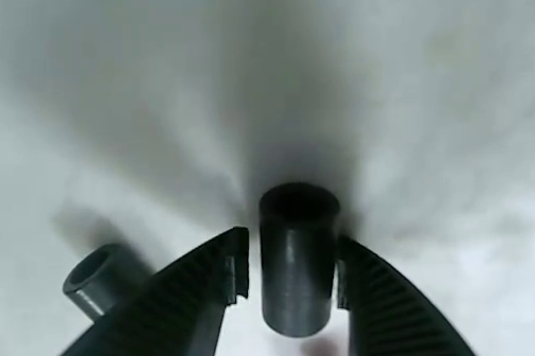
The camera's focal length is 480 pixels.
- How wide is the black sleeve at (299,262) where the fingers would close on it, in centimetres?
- 1.8 centimetres
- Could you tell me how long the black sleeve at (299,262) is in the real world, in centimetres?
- 4.1 centimetres
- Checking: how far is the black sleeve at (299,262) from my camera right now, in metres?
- 0.113 metres
